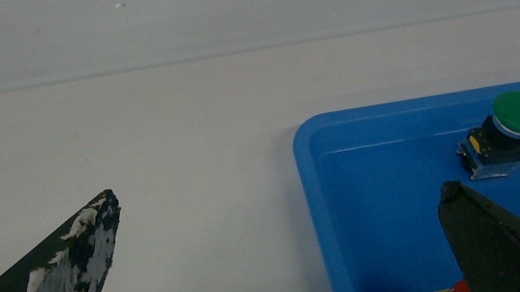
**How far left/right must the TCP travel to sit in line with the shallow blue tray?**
Close to 0.105 metres right.

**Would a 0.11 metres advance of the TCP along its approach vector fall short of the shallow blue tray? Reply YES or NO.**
YES.

